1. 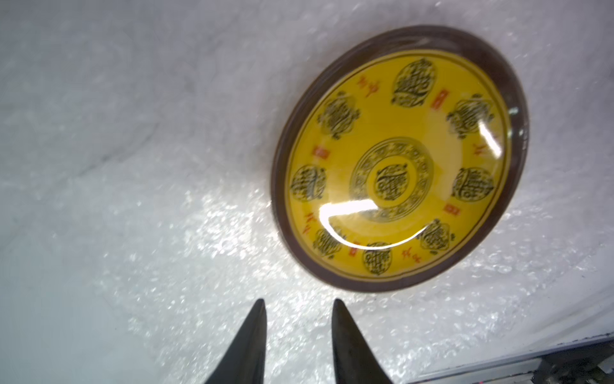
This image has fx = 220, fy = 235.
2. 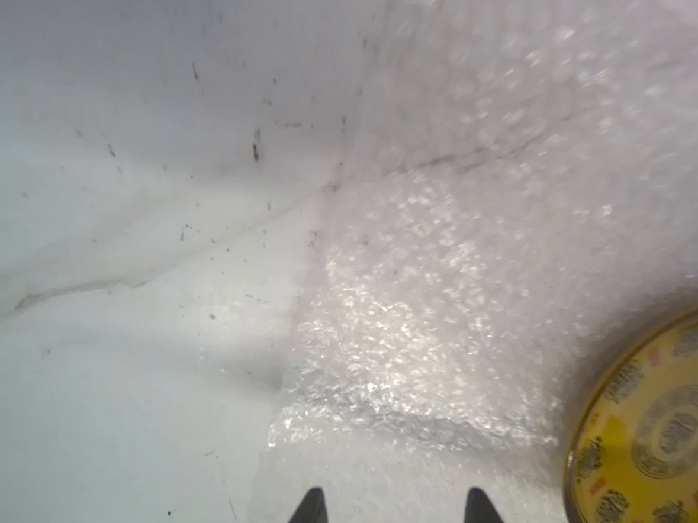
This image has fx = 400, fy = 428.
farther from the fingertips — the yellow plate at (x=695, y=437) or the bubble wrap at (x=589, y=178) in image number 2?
the yellow plate

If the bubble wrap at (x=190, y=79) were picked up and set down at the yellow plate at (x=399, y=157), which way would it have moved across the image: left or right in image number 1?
right

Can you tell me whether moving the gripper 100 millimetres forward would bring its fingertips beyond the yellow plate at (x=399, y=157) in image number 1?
yes

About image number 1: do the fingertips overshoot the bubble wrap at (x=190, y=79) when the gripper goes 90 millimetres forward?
yes

